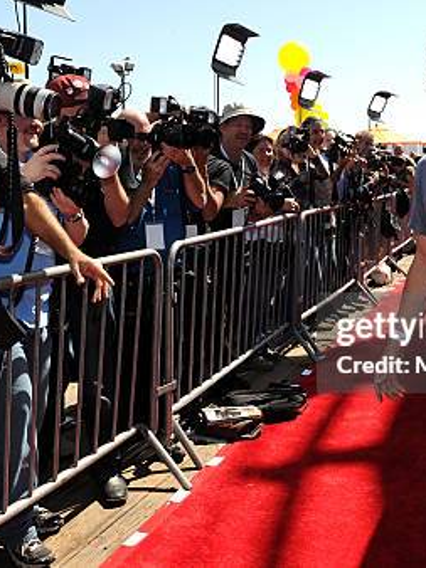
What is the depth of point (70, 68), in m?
3.929
